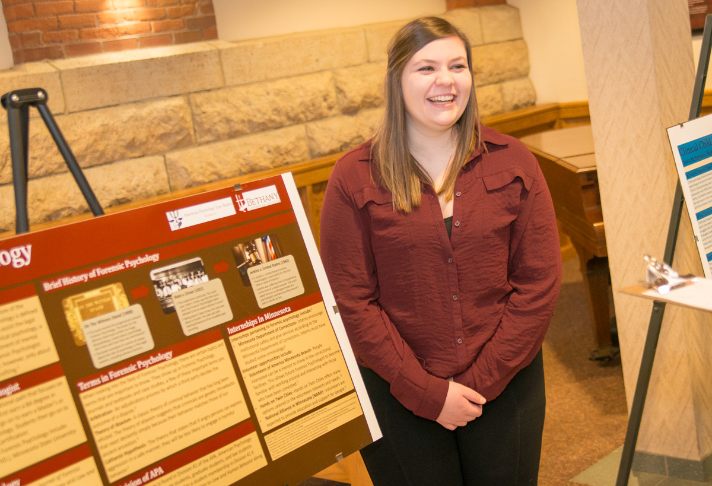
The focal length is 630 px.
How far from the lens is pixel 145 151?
124 inches

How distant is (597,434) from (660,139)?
1.37 meters

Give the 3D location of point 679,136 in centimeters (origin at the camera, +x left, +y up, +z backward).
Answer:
(-85, 28, -166)

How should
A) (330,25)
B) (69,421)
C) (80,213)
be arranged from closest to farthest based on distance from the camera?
(69,421), (80,213), (330,25)

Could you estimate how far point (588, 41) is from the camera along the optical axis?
7.22 feet

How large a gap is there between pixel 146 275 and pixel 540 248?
93cm

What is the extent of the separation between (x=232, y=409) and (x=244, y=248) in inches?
12.3

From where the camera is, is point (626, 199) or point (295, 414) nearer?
point (295, 414)

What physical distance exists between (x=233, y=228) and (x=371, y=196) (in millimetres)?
399

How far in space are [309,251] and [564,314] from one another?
319 cm

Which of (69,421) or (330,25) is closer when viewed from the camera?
(69,421)

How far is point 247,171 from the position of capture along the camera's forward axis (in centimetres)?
346

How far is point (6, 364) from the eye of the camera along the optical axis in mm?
1002

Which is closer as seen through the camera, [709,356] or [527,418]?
[527,418]

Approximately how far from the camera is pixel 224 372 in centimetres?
118

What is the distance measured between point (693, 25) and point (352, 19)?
6.87 ft

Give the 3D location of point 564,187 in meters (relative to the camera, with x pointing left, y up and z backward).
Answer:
(-1.01, 0.27, -3.04)

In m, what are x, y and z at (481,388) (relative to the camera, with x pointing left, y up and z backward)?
(-0.30, -0.35, -1.52)

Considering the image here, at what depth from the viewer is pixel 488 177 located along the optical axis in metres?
1.53

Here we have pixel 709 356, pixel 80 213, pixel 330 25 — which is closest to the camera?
pixel 709 356

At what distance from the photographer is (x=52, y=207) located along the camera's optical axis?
9.49 feet

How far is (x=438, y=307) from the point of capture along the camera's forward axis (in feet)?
5.00

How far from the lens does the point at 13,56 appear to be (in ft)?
9.75
